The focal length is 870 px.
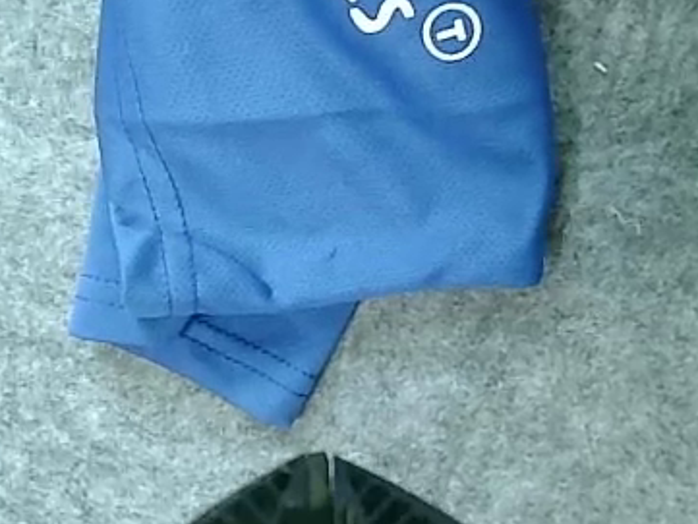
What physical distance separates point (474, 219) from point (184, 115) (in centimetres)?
7.2

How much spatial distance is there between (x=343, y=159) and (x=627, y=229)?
74mm

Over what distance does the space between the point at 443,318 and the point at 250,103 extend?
0.241ft

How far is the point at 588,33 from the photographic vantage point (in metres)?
0.21

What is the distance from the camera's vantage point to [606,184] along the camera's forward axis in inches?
8.57

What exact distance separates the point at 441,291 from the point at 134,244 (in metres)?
0.08

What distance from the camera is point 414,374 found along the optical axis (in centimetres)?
23.2

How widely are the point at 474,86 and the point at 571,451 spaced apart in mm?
100

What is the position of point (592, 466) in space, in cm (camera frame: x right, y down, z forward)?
(6.5, 5.4, 22.6)

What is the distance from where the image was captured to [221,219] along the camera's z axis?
214 mm

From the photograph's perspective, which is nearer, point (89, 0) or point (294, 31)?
point (294, 31)

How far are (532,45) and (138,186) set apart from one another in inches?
3.87

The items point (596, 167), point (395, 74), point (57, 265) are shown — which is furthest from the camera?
point (57, 265)

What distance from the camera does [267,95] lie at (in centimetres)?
20.4

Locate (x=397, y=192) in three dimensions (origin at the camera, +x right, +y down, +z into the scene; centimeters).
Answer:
(1.2, -1.6, 20.9)

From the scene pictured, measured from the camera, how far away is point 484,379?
229 mm

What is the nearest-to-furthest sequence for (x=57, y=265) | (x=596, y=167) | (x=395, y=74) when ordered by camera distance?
(x=395, y=74)
(x=596, y=167)
(x=57, y=265)

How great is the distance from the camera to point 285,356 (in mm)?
230

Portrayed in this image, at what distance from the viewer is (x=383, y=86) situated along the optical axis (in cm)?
19.9

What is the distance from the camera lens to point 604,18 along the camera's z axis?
0.21m

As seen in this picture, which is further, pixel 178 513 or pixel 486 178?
pixel 178 513

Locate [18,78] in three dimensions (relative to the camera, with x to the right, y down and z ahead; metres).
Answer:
(-0.088, -0.048, 0.241)
